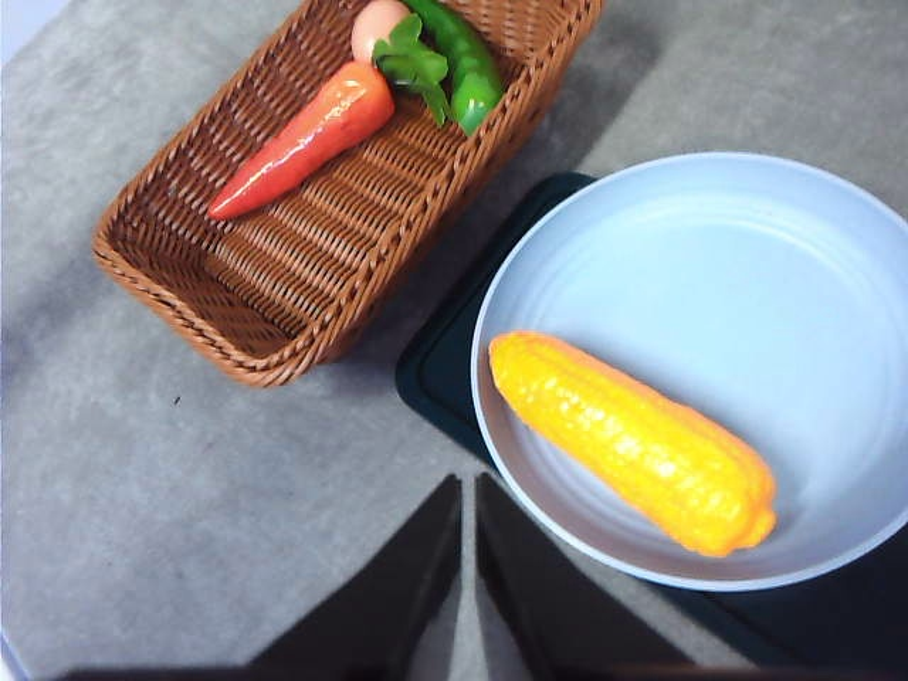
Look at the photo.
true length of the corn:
13.4 cm
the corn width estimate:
4.0 cm
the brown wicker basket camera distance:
38.6 cm
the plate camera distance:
30.5 cm
